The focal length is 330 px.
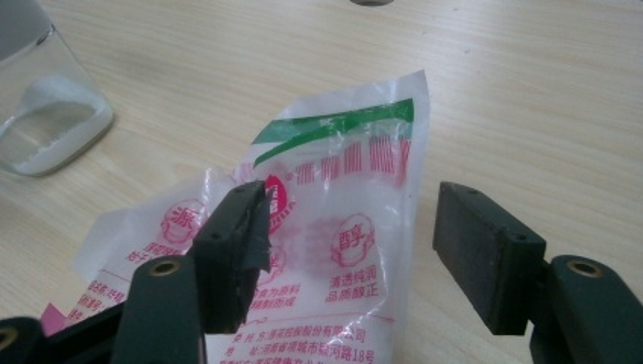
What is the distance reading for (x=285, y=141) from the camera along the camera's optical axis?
0.168 metres

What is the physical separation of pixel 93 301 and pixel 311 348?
7.3 centimetres

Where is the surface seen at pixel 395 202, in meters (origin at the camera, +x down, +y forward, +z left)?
(0.008, 0.123, -0.028)

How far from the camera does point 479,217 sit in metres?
0.078

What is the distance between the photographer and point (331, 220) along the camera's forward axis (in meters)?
0.131

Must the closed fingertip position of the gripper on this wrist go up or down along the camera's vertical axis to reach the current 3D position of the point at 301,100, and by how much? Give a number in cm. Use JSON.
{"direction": "up", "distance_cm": 4.9}

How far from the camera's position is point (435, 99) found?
0.234 metres

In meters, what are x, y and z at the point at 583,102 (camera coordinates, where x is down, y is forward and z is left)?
(-0.055, 0.226, -0.181)

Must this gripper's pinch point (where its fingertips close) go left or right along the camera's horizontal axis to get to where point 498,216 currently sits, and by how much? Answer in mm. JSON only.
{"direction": "right", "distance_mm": 33}

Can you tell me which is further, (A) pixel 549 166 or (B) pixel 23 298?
(A) pixel 549 166

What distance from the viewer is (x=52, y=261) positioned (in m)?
0.173

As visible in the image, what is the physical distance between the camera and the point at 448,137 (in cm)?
21.2

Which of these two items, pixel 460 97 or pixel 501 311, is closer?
pixel 501 311

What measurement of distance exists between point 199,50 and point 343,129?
0.195m

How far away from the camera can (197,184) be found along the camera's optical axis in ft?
0.475

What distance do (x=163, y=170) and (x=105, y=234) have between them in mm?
77

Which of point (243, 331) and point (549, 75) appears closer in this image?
point (243, 331)

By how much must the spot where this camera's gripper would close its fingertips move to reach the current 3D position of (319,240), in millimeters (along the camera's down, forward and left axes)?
(16, 16, 9)

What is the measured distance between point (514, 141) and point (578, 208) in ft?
0.173

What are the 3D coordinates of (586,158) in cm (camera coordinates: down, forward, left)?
(-1.4, 19.7, -16.0)

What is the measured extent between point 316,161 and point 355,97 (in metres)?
0.037

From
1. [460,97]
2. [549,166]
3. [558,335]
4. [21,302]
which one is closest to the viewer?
[558,335]

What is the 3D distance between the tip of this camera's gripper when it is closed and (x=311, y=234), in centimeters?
2.7

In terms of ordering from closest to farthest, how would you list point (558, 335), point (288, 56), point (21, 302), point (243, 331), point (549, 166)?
1. point (558, 335)
2. point (243, 331)
3. point (21, 302)
4. point (549, 166)
5. point (288, 56)

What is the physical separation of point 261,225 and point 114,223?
85 millimetres

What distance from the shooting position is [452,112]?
22.5 centimetres

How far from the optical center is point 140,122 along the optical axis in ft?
0.768
